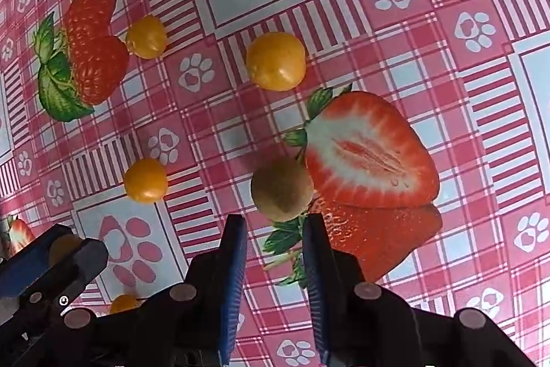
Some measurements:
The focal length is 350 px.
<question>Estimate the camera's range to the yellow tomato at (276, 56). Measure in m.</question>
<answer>~0.133 m</answer>
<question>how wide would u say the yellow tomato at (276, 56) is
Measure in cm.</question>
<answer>~2.4 cm</answer>
